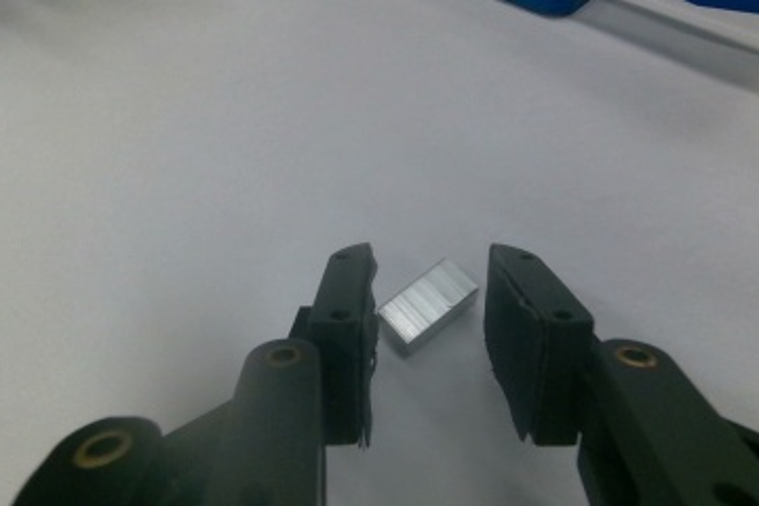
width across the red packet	no red packet in this image
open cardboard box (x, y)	not in this picture
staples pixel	(426, 306)
